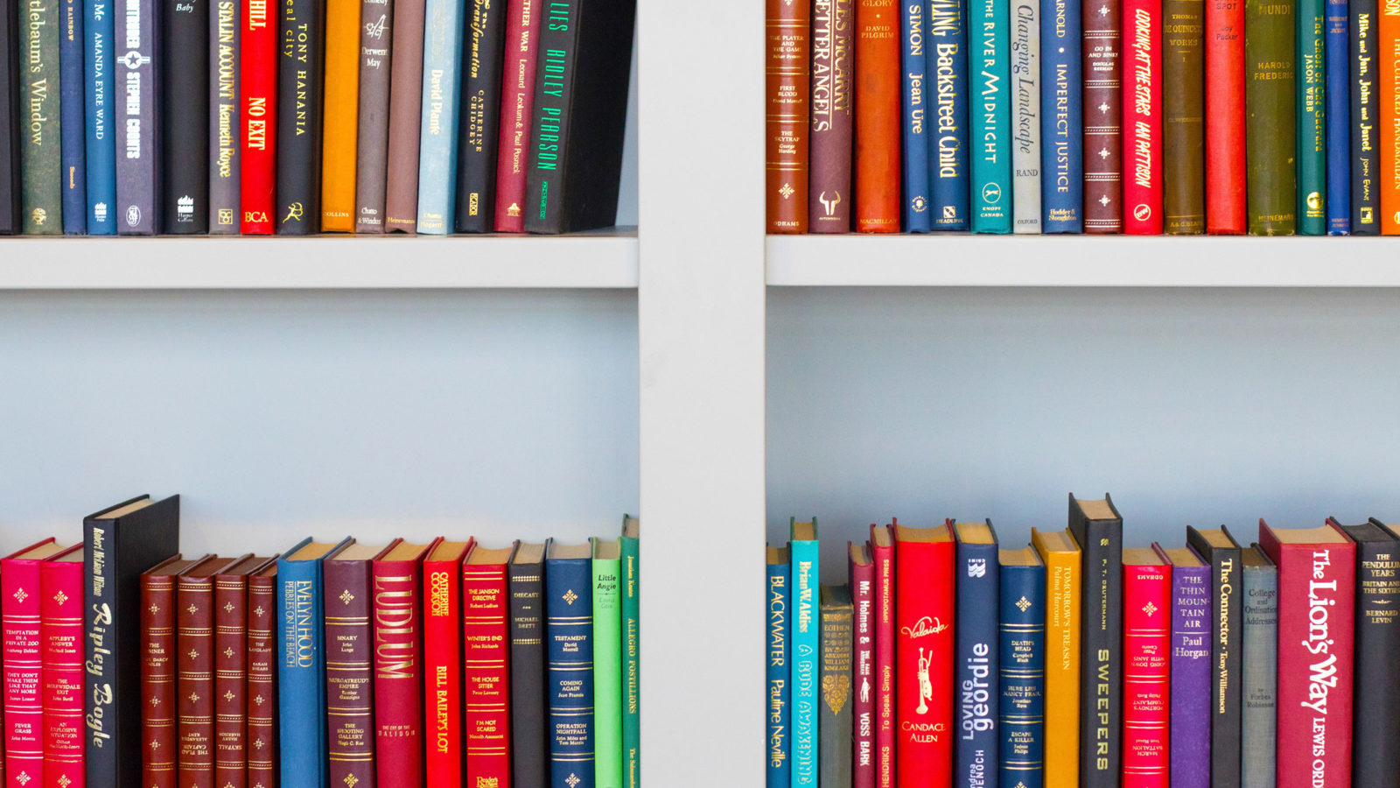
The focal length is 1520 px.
<question>Could you estimate how far the red book near (487, 666) is from the camera? A rough figure will do. Tell me briefly.</question>
<answer>The red book near (487, 666) lies at roughly 952 mm from the camera.</answer>
